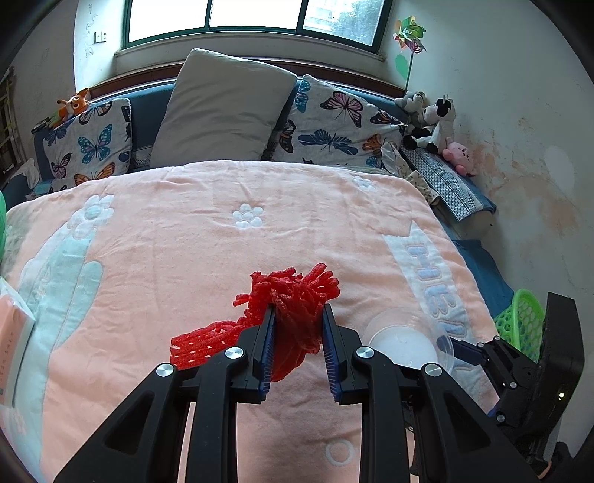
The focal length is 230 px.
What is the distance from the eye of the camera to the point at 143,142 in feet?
2.62

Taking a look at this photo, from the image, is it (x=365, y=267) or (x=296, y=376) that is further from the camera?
(x=365, y=267)

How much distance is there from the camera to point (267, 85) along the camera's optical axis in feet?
2.47

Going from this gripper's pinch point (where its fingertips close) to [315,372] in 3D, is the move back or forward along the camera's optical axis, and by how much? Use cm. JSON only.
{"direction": "forward", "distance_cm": 4.9}

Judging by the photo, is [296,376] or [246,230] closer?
[296,376]

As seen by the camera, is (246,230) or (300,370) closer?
(300,370)

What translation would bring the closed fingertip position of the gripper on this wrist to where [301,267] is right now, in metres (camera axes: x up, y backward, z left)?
(0.019, -0.117, -0.006)

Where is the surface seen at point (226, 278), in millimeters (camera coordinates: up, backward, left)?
(-26, -225, 71)

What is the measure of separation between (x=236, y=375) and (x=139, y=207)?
301 millimetres

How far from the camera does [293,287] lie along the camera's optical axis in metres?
0.12

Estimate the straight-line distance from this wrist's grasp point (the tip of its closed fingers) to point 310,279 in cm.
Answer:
2.1

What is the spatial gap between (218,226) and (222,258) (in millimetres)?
48

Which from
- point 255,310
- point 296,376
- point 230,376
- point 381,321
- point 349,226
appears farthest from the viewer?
point 349,226

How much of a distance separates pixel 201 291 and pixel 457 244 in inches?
38.94

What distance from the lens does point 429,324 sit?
0.745 ft

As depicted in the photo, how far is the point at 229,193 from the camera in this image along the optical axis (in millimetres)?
307

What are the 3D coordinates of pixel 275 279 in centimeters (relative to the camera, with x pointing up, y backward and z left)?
(-1.5, -12.7, 1.1)

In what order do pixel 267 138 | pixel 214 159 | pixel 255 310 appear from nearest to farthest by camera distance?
pixel 255 310
pixel 214 159
pixel 267 138

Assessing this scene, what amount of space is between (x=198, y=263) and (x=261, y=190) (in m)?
0.15

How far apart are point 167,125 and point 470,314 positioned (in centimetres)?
110.5

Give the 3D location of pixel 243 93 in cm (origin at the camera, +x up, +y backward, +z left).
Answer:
(63.9, -73.9, 21.1)

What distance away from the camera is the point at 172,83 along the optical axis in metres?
0.74

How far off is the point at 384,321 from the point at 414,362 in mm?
57

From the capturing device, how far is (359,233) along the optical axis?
0.975 feet

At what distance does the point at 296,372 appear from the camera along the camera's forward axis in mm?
178

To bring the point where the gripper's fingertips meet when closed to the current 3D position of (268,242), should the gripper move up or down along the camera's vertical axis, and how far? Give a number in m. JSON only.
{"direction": "up", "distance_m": 0.046}

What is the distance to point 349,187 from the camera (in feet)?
1.17
